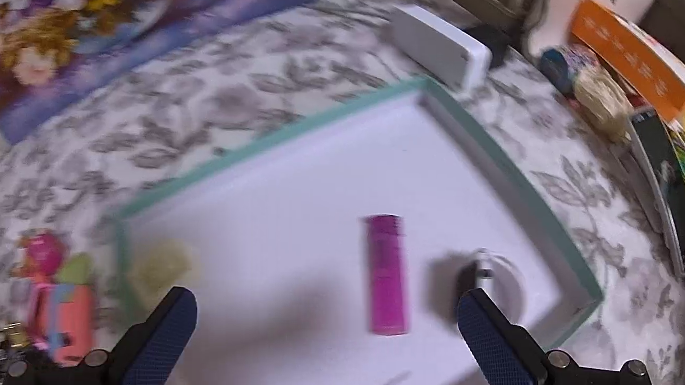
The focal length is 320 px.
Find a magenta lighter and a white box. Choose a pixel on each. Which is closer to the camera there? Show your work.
Magenta lighter: pixel (387, 273), depth ≈ 19.7 cm
White box: pixel (442, 49), depth ≈ 27.4 cm
Comparison: 19.7 < 27.4
Closer: magenta lighter
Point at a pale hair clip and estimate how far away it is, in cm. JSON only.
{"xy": [161, 267], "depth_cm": 19.9}
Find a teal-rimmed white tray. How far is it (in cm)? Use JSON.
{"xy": [459, 176], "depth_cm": 23.7}
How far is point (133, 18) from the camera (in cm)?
33.8
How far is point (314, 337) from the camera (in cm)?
19.1
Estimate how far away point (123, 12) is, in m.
0.325
